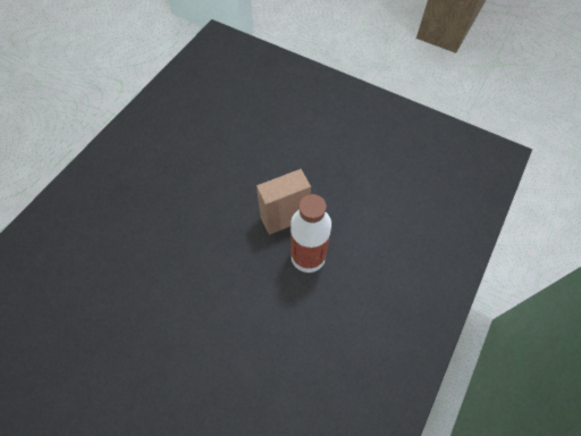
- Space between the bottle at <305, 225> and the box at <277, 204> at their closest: 2.9 cm
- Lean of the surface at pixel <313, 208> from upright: 90°
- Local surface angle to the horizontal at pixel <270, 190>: 0°
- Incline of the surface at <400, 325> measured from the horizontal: 0°
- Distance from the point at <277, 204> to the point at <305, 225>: 7.9 cm
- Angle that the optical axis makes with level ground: 62°
